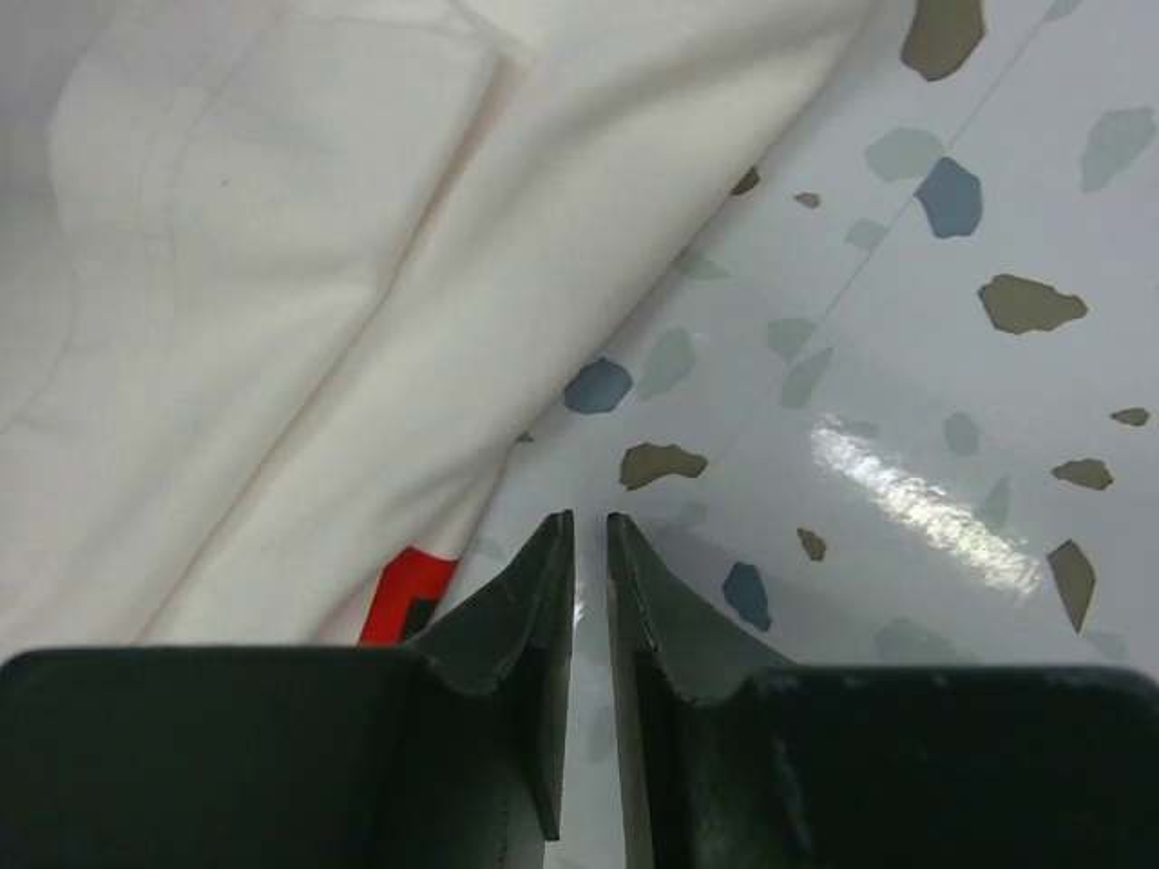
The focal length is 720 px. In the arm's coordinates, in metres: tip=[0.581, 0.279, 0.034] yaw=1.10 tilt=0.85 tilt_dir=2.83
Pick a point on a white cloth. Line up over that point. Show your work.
White cloth: at (319, 239)
Going straight down, the gripper lands at: (597, 523)
Gap right in the image ≈ -0.063 m
Gap up in the image ≈ 0.064 m
Image right, in the arm's axes = (cos(yaw), sin(yaw)) = (cos(1.10), sin(1.10)) = (0.454, 0.891)
Image up, in the arm's axes = (-sin(yaw), cos(yaw)) = (-0.891, 0.454)
Move = gap right · image right + gap up · image up = -0.063 · (0.454, 0.891) + 0.064 · (-0.891, 0.454) = (-0.086, -0.027) m
Target = tip + move = (0.581, 0.279) + (-0.086, -0.027) = (0.495, 0.252) m
Length of the move = √((-0.086)² + (-0.027)²) = 0.090 m
Already lined up (within 0.02 m)? 0.090 ≥ 0.02, so no
